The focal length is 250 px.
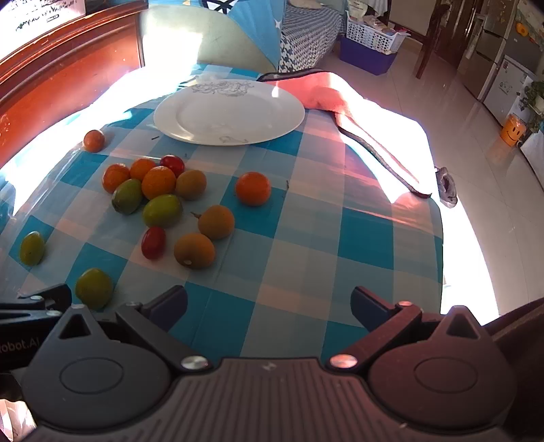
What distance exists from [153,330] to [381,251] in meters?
0.208

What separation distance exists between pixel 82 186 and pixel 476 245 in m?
1.157

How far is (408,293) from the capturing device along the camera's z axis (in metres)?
0.199

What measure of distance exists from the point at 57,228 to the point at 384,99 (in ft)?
5.090

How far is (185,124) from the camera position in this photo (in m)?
0.295

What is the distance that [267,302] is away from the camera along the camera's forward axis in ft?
0.609

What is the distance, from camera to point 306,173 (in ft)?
0.871

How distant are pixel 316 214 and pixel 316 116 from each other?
18.7 cm

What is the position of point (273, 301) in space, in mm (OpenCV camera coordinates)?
(4, 56, 187)

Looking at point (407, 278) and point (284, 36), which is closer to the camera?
point (407, 278)

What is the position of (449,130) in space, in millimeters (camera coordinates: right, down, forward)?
(1131, -612, 1190)

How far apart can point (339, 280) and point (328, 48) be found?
146.1 cm

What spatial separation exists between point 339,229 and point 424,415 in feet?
0.664

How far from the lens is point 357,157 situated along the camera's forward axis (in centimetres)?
29.6

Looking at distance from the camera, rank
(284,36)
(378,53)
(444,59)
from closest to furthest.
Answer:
(284,36), (378,53), (444,59)

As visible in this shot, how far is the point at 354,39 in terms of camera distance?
1343mm

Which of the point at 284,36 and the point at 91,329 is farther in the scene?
the point at 284,36

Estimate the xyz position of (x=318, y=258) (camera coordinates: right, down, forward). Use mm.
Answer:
(42, 26, 210)

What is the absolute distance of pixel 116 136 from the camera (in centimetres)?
28.5

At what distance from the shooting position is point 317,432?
3.5 cm

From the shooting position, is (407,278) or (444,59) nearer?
(407,278)

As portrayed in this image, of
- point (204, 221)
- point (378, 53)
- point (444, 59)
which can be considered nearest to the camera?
point (204, 221)

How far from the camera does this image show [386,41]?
3.869ft
